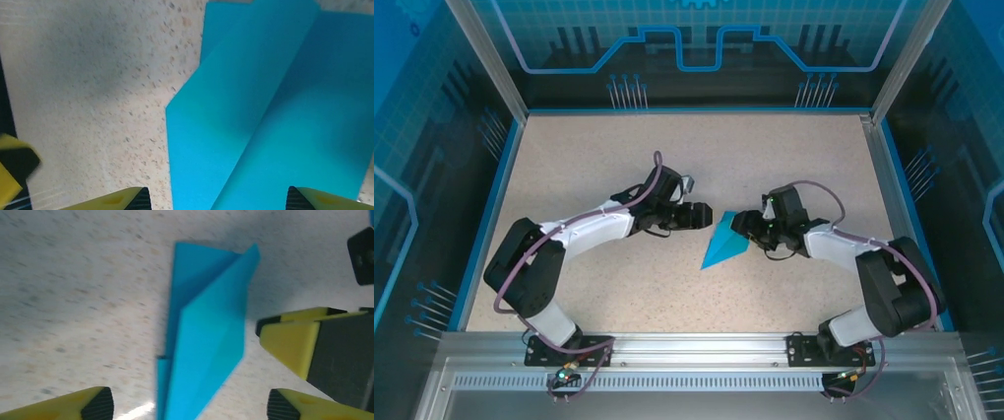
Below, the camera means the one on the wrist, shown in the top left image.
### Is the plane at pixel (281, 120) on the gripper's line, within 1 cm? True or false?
False.

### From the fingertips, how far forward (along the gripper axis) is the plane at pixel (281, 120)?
About 3.5 cm.

